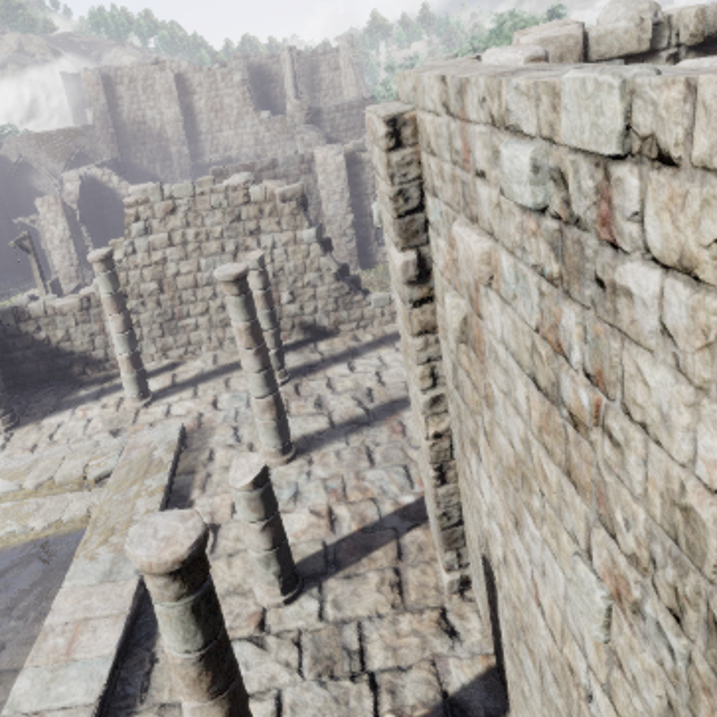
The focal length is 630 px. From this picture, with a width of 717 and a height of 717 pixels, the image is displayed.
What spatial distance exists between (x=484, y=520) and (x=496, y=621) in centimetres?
134

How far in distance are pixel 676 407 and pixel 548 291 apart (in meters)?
1.33

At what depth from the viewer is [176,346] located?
17.8 m

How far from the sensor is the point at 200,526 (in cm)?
484

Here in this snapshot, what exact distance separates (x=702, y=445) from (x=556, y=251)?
146 centimetres

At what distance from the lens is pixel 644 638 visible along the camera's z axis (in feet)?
11.6

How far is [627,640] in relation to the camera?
3.75m

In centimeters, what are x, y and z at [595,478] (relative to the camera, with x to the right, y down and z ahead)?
(134, 67, 376)

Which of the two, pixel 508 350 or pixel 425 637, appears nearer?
pixel 508 350

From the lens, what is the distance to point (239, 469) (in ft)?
28.6

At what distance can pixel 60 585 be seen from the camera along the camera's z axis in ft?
34.4

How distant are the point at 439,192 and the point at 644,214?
11.6ft

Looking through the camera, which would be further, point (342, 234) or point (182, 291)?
point (342, 234)

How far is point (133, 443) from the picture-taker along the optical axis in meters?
13.4

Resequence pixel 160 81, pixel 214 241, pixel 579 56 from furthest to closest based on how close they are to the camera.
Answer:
pixel 160 81, pixel 214 241, pixel 579 56

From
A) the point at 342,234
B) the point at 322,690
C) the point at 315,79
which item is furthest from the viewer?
the point at 315,79

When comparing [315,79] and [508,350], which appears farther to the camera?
[315,79]

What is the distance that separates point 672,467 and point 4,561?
11.8m

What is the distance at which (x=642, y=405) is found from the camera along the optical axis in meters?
3.07

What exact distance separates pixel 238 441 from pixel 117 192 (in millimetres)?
28388

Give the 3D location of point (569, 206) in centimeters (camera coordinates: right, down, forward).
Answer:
(113, -83, 343)

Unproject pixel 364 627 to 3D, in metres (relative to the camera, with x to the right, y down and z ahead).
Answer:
(0.05, 3.59, 8.85)

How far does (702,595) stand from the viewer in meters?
2.85
